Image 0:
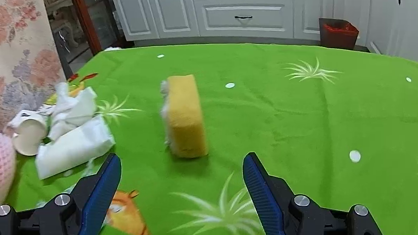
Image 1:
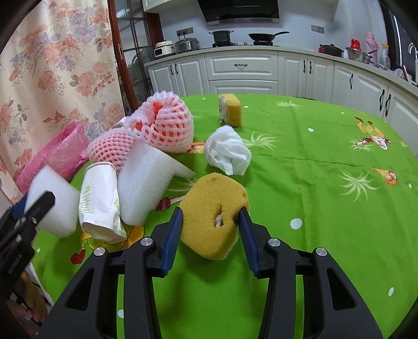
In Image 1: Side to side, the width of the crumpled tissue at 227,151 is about six centimetres.
